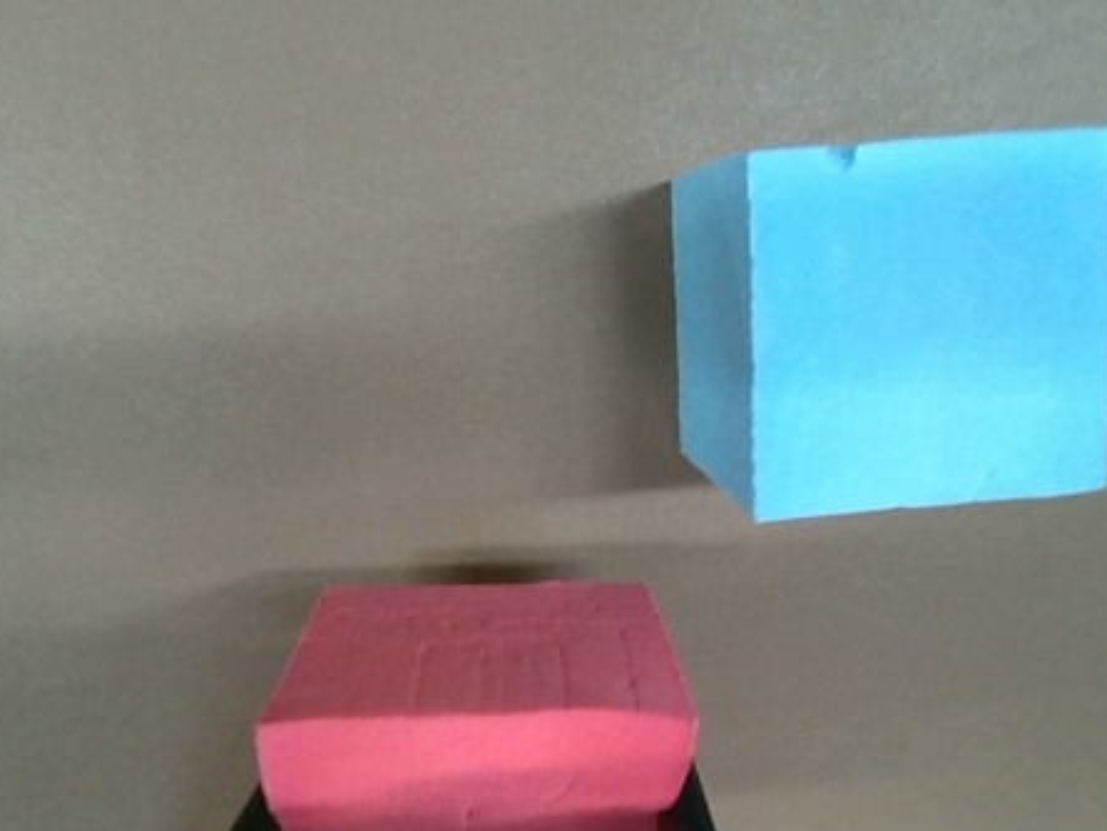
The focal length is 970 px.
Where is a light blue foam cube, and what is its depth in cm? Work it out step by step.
Location: (904, 327)
Edge pixels: (891, 142), (913, 507)
Apparent size = √((913 - 891)² + (507 - 142)²) = 366 px
Physical size ≈ 5.9 cm
Distance = focal length × physical size / apparent size = 970 × 5.9 / 366 = 15.6 cm
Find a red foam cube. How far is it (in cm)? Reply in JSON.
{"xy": [473, 797], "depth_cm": 12.9}
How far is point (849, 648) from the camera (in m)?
0.227
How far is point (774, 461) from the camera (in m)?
0.157
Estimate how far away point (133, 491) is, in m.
0.206
